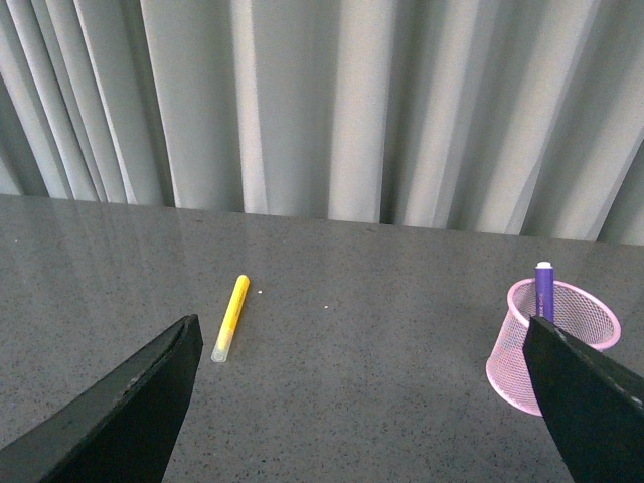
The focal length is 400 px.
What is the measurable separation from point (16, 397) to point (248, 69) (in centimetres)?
45.9

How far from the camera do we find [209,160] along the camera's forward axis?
2.149 feet

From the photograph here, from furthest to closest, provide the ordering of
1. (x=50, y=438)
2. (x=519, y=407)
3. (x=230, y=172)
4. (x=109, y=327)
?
(x=230, y=172) > (x=109, y=327) > (x=519, y=407) > (x=50, y=438)

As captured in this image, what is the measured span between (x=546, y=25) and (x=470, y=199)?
266 mm

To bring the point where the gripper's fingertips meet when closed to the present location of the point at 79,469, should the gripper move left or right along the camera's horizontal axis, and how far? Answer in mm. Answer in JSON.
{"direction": "left", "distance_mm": 44}

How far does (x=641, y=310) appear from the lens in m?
0.51

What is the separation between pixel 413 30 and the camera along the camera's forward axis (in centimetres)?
53.6

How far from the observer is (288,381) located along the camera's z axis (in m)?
0.39

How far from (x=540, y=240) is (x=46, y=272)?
73.4cm

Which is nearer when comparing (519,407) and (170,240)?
(519,407)

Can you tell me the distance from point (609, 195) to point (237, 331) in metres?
0.59

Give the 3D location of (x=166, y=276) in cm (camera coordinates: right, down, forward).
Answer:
(-20.5, 3.7, 52.8)

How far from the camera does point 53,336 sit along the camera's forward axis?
0.43 metres

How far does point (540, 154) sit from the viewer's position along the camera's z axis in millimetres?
576

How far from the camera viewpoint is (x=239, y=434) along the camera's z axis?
34.1 cm

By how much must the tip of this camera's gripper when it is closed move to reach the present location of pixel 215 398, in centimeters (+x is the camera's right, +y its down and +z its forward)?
(-10.7, 11.8, 26.8)

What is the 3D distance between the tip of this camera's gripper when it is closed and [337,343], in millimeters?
344

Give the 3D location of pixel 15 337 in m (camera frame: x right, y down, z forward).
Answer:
(-0.328, 0.096, 0.425)

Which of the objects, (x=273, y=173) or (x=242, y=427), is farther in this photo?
(x=273, y=173)

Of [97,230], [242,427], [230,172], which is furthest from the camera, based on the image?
[230,172]

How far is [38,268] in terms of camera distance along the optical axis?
0.54 meters

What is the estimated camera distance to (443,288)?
20.92 inches

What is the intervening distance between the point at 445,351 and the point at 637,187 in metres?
0.48

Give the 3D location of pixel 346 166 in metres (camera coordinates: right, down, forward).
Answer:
(0.038, -0.125, 0.621)

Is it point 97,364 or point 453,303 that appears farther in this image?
point 453,303

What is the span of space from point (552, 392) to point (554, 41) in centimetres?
56.5

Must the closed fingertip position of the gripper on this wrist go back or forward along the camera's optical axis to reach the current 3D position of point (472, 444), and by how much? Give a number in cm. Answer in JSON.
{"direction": "forward", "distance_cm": 24.0}
